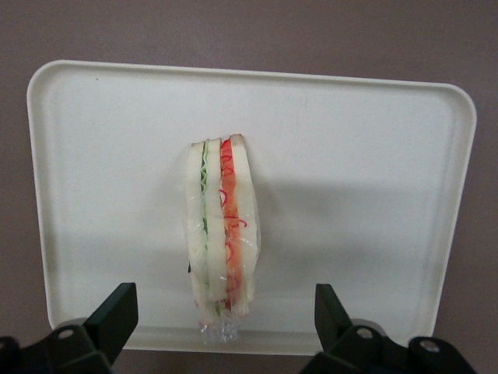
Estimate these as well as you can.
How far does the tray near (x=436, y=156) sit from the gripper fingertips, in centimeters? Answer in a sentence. From the end effector fingertips to the tray near (x=436, y=156) it is 22.4 centimeters.
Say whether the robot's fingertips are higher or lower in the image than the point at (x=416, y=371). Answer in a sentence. In the image, the robot's fingertips appear higher than the point at (x=416, y=371).
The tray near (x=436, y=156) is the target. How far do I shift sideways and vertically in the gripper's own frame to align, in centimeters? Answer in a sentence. The alignment correction needed for the tray near (x=436, y=156) in the gripper frame is 17.9 centimeters right and 6.5 centimeters up.
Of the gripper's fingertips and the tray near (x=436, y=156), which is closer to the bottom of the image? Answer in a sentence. The gripper's fingertips are nearer the bottom of the image than the tray near (x=436, y=156).
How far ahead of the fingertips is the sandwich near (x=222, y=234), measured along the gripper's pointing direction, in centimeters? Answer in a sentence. In the gripper's forward direction, the gap from the tips to the sandwich near (x=222, y=234) measures 5.8 centimeters.
